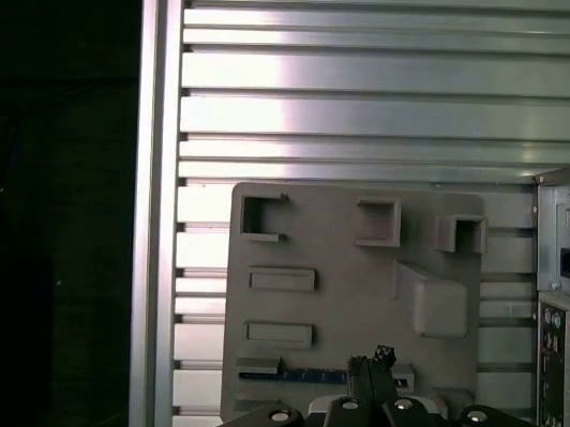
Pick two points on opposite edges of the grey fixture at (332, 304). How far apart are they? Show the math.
Actual size ≈ 21.8 cm
Endpoints: (226, 300), (479, 310)
Apparent size = √((479 − 226)² + (310 − 300)²) = 253 px
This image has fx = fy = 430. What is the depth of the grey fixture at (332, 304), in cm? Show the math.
Depth = focal length × actual size / apparent size = 430 × 21.8 / 253 = 37.1 cm
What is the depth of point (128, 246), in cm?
116.5
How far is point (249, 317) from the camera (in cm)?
36.1
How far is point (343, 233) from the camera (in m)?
0.365
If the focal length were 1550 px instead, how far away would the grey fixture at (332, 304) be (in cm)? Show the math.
Depth = focal length × actual size / apparent size = 1550 × 21.8 / 253 = 133.6 cm
